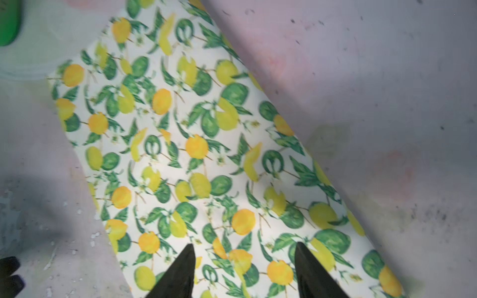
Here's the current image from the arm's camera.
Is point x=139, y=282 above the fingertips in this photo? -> no
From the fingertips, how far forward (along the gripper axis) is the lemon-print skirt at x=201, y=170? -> 7.9 centimetres
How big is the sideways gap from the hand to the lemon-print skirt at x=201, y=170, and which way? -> left by 3.9 centimetres
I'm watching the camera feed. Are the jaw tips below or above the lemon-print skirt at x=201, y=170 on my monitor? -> below
